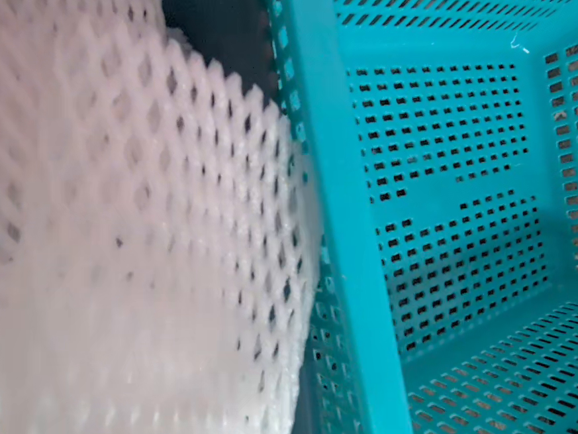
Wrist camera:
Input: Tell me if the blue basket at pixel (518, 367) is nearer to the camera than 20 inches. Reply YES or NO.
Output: YES.
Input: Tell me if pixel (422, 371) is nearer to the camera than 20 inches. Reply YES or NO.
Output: YES.
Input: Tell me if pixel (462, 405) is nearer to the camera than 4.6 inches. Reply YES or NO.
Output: NO.
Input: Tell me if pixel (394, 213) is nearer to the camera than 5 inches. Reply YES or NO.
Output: NO.
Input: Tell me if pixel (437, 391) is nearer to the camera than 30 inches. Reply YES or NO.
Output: YES.
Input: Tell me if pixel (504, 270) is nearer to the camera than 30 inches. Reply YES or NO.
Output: YES.
